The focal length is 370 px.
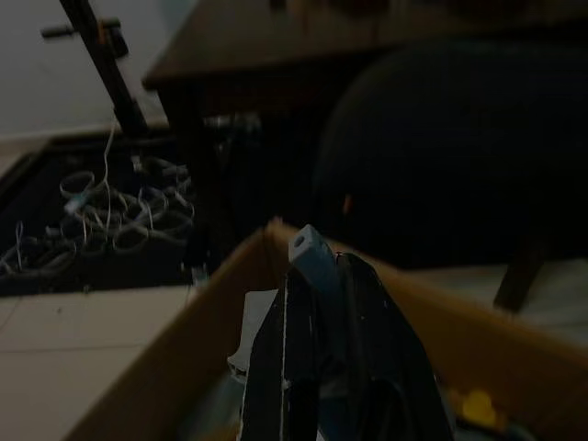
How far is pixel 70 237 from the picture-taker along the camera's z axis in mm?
1261

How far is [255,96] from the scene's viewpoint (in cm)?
49.7

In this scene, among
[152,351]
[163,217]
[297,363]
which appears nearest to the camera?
[297,363]

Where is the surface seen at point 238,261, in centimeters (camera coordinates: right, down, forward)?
(-5.1, 3.9, 34.8)

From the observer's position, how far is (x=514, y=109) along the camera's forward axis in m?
0.34

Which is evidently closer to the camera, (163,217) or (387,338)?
(387,338)

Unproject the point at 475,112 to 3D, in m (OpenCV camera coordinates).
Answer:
(0.172, -0.101, 0.354)

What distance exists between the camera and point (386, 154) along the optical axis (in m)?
0.40

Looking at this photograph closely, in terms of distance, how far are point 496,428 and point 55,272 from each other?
1.25 meters

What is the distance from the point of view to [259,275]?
0.38m

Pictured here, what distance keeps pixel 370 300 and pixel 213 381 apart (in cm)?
33.4

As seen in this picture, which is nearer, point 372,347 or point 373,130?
point 372,347

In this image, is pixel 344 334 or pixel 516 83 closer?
pixel 344 334

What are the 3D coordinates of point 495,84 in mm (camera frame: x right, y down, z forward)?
(185, -124, 342)

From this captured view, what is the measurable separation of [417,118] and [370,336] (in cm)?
34.4

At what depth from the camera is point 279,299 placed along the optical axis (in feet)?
0.28

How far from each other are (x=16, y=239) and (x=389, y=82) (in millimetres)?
1418

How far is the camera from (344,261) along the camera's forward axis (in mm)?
96

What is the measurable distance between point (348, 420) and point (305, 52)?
462 mm

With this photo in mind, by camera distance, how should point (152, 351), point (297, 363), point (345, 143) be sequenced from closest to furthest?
point (297, 363) → point (152, 351) → point (345, 143)

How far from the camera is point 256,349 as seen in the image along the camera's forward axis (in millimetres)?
76

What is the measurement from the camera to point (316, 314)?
8.4 cm

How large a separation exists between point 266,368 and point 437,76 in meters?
0.36
